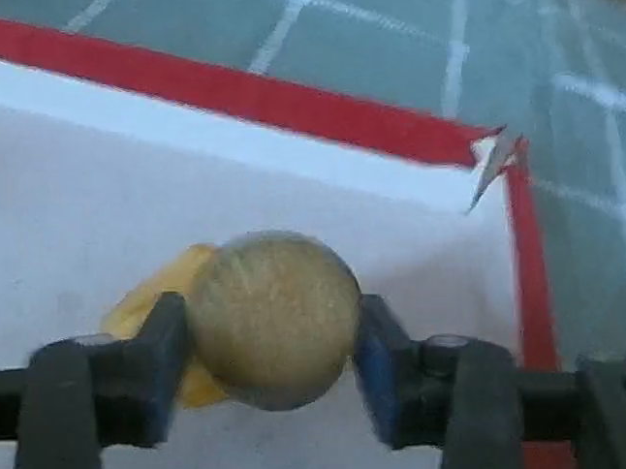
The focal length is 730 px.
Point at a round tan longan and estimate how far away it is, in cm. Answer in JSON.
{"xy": [274, 331], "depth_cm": 12.2}
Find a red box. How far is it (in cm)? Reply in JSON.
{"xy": [137, 56], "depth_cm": 26.1}
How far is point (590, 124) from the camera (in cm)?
35.0
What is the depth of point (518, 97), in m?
0.36
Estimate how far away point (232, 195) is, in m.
0.25
